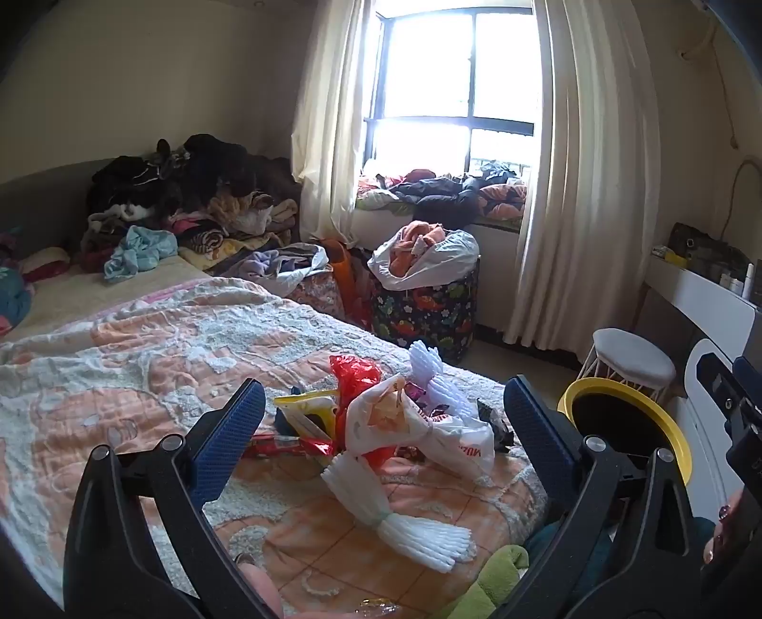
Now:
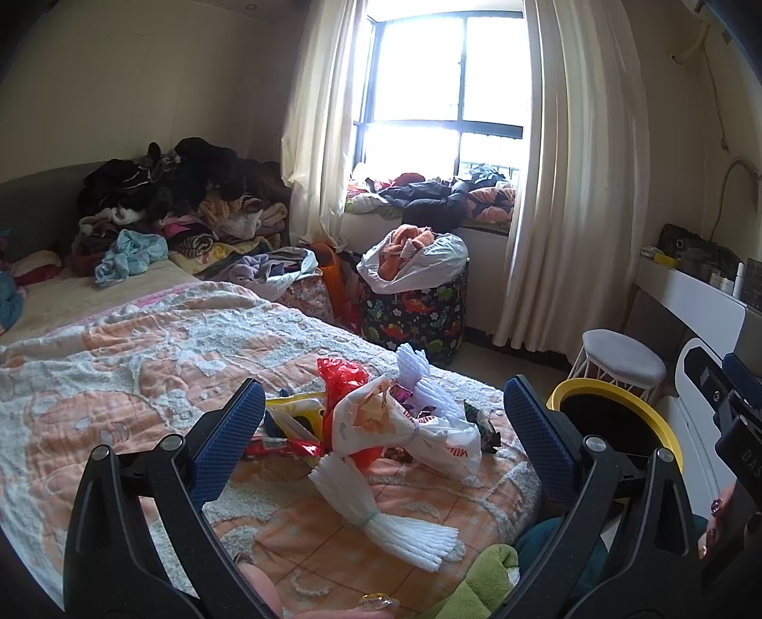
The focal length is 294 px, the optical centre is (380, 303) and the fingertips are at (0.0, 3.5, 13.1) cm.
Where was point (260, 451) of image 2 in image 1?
[272, 450]
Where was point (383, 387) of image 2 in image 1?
[398, 385]
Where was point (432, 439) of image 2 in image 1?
[446, 438]
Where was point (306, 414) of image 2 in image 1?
[319, 412]
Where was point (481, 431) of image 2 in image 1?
[495, 430]
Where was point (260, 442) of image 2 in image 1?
[271, 441]
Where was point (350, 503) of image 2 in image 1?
[363, 503]
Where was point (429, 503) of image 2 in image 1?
[441, 503]
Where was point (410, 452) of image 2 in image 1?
[423, 451]
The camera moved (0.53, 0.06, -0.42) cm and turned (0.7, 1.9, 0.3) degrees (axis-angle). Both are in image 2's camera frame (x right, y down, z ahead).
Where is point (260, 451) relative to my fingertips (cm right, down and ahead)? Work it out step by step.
Same point in image 1: (272, 450)
Lens distortion: too large to triangulate
Depth by eye ≈ 25.4 cm
Right of the camera ≈ -12.2 cm
Down from the camera ≈ 15.2 cm
Offset = (right, down, depth) − fingertips = (-12.2, 15.2, 25.4) − (0.0, 3.5, 13.1) = (-12.2, 11.7, 12.3) cm
Between the fingers? no
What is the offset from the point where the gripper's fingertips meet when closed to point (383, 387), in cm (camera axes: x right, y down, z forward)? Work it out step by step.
Same point in image 1: (398, 385)
Lens distortion: small
Without the rotation = (398, 385) rotated by (-0.7, -1.9, -0.3) degrees = (389, 389)
Parallax in x = 389 − 383 = 6 px, too small to triangulate
Depth by eye ≈ 25.3 cm
Right of the camera ≈ 0.3 cm
Down from the camera ≈ 7.5 cm
Offset = (right, down, depth) − fingertips = (0.3, 7.5, 25.3) − (0.0, 3.5, 13.1) = (0.3, 4.0, 12.2) cm
Between the fingers? no
